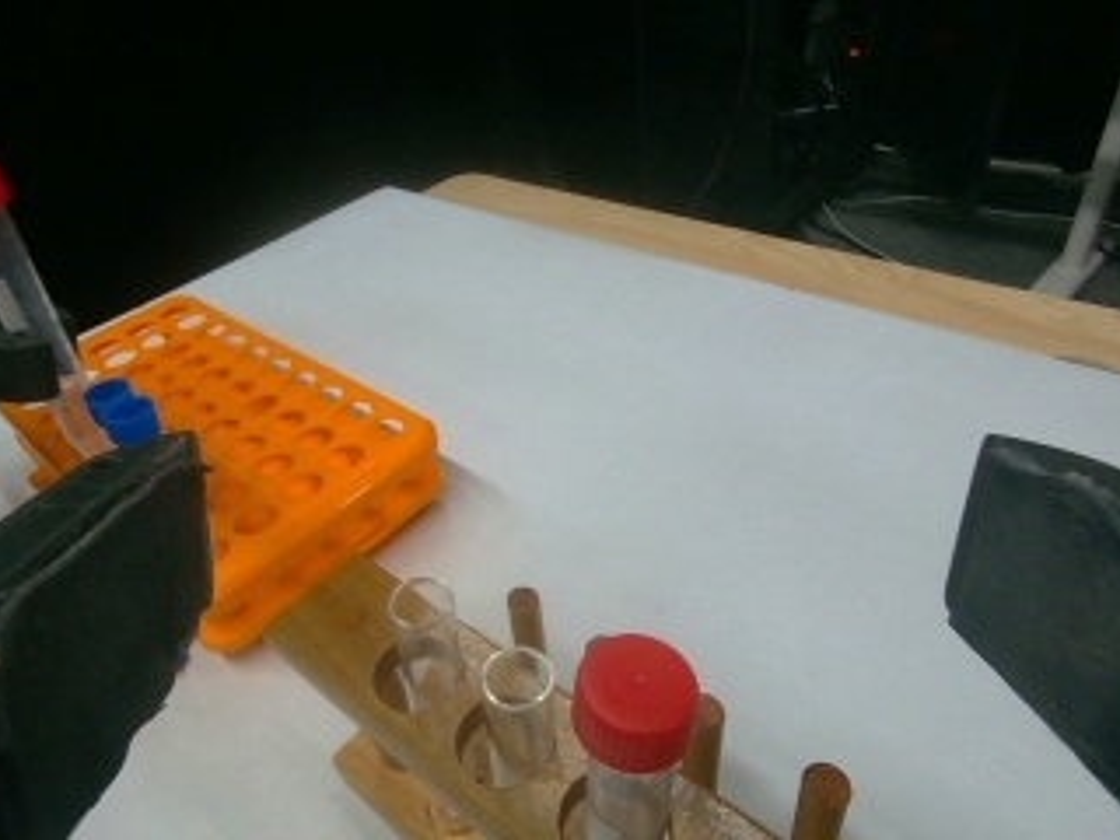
- So how far away from us is the orange rack near (316, 453) in this picture? [meters] Answer in JSON.
- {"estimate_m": 0.327}
- Tell me how wide the red cap near (638, 694) is. [meters] Answer in JSON.
- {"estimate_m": 0.019}
- Give the 3D distance separating the red cap near (638, 694) and the orange rack near (316, 453). [meters] Answer in JSON.
- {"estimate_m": 0.229}
- Give the depth of the red cap near (638, 694) relative to the camera. [meters] Answer in JSON.
- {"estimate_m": 0.124}
